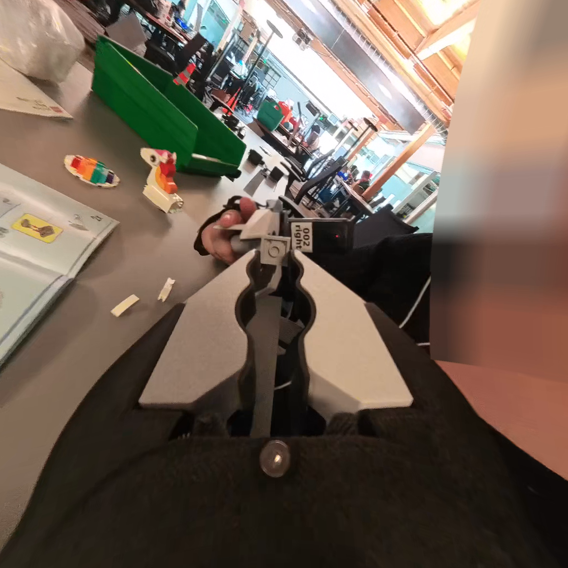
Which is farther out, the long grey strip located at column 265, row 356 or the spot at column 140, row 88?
the spot at column 140, row 88

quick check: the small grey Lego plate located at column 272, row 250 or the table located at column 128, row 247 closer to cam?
the small grey Lego plate

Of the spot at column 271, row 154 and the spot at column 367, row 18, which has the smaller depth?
the spot at column 271, row 154

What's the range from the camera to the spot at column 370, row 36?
approx. 4530 millimetres

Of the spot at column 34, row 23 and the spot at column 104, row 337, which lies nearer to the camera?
the spot at column 104, row 337

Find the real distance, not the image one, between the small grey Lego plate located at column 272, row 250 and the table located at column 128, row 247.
approx. 249 millimetres

